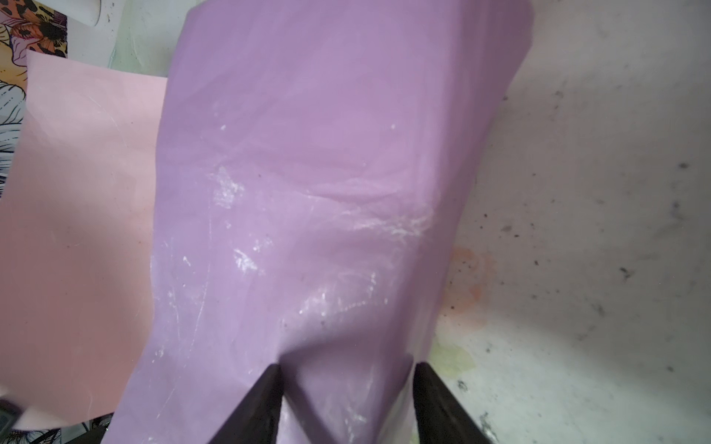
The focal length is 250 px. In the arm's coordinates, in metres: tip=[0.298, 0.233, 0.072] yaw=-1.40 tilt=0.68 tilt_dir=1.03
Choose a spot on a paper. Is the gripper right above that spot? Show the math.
Paper: at (331, 105)
Going straight down, the gripper lands at: (346, 377)
Error right in the image ≈ 0.010 m (measured in the arm's xy plane; from this camera angle, the point appears left of the landing spot)
Error up in the image ≈ 0.085 m
Image right, in the arm's axes = (cos(yaw), sin(yaw)) = (cos(-1.40), sin(-1.40)) = (0.170, -0.985)
Image up, in the arm's axes = (-sin(yaw), cos(yaw)) = (0.985, 0.170)
Move = error right * image right + error up * image up = 0.010 * (0.170, -0.985) + 0.085 * (0.985, 0.170) = (0.085, 0.005) m
Goal = tip + move = (0.298, 0.233) + (0.085, 0.005) = (0.383, 0.238) m
Distance to move = sqrt(0.085^2 + 0.005^2) = 0.085 m
Lined up (within 0.02 m)? 0.085 >= 0.02, so no
